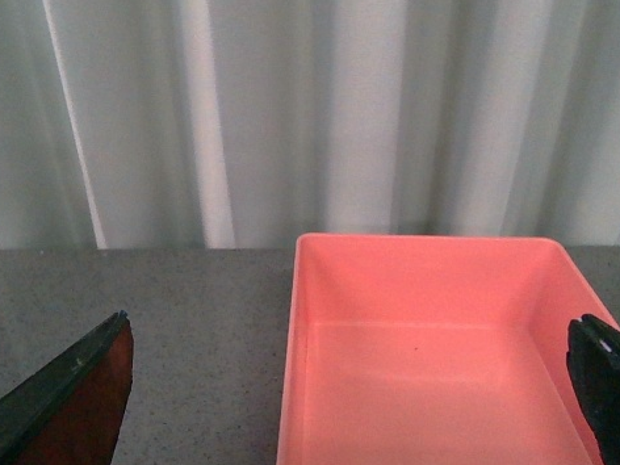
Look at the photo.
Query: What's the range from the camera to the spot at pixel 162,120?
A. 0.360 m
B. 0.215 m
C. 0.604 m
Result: C
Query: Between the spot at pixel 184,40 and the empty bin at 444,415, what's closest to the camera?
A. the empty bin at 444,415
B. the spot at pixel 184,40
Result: A
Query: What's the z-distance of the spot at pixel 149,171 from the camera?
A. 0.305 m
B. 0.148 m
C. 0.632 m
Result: C
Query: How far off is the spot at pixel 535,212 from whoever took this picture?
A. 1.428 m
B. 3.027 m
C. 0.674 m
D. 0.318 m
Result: C
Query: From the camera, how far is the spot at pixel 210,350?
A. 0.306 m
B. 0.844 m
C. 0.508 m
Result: C
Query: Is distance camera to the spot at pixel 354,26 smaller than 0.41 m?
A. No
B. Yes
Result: A
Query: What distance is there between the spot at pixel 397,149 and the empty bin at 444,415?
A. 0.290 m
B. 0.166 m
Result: A
